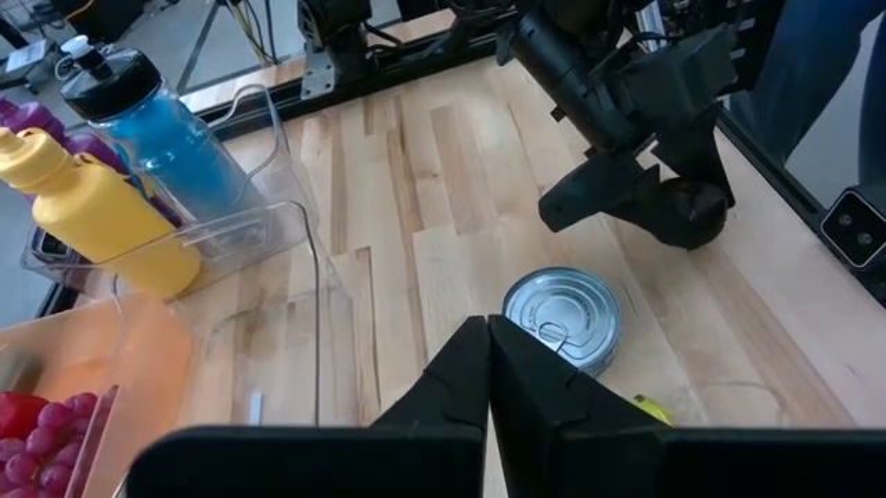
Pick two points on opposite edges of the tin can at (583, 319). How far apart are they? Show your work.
Physical size ≈ 8.3 cm
Opposite edges: (524, 277), (616, 343)
Apparent size = √((616 - 524)² + (343 - 277)²) = 113 px
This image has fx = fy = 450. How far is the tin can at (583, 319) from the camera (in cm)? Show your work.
Depth = focal length × physical size / apparent size = 450 × 8.3 / 113 = 33.1 cm
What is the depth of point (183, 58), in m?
3.211
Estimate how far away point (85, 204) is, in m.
0.376
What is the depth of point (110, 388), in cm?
37.6
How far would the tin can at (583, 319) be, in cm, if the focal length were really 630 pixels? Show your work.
Depth = focal length × physical size / apparent size = 630 × 8.3 / 113 = 46.3 cm
